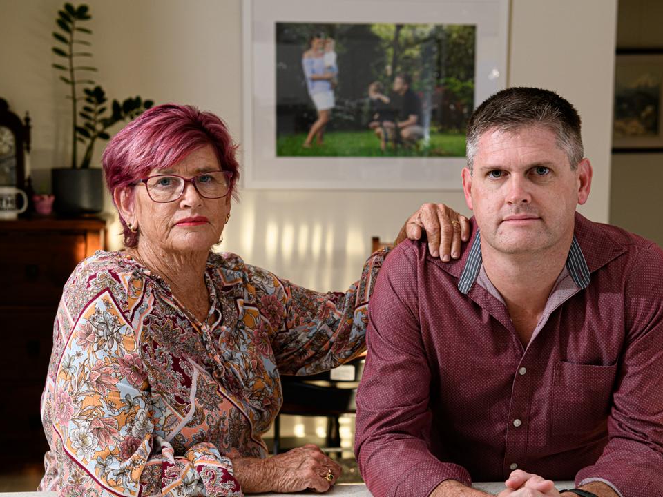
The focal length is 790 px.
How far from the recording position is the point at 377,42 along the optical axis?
369 centimetres

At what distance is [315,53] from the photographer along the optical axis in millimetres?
3676

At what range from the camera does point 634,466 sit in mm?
1361

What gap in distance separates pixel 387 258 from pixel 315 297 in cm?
29

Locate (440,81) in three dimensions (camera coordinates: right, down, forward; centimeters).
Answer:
(52, -79, 374)

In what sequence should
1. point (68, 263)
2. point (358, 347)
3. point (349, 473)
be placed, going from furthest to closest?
point (68, 263)
point (349, 473)
point (358, 347)

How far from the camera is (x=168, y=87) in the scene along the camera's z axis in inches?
145

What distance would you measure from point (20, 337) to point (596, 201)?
8.67 feet

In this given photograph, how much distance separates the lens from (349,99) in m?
3.72

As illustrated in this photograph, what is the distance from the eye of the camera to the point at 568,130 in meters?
1.41

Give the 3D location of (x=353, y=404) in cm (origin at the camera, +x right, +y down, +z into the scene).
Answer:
(7, 53, 267)

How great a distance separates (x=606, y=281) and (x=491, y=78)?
241cm

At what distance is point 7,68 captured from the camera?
12.0ft

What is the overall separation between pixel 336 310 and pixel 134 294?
55 centimetres

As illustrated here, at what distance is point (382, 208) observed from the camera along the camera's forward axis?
3.78 metres

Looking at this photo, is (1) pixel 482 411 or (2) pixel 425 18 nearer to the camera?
(1) pixel 482 411

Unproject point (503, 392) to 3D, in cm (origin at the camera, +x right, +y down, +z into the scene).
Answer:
(33, 28, 151)

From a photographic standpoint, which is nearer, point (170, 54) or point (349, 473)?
point (349, 473)

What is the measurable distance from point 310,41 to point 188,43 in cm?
55

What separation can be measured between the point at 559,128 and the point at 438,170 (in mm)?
2389

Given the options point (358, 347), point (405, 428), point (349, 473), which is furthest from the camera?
point (349, 473)

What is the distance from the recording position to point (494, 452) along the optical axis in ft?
5.04
